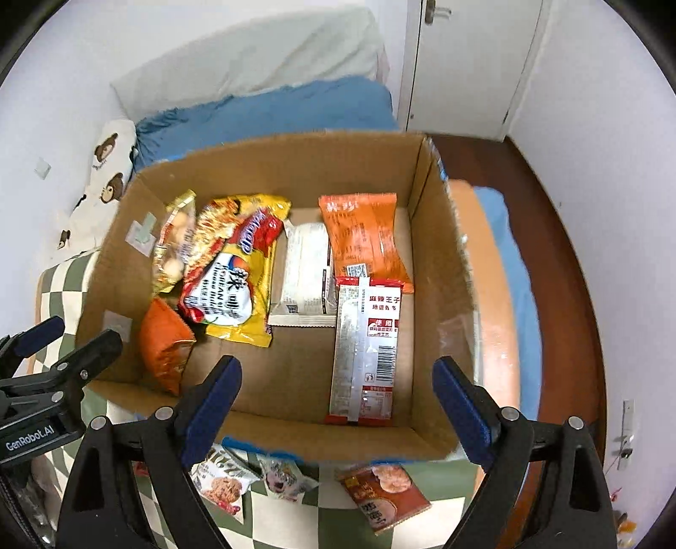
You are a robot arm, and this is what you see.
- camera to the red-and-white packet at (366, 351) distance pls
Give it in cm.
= 21.5
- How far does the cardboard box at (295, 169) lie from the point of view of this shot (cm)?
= 24.7
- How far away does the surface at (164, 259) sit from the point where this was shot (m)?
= 0.239
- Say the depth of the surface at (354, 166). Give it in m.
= 0.240
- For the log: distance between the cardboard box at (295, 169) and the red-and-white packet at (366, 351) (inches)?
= 7.3
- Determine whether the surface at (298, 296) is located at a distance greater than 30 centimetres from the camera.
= no
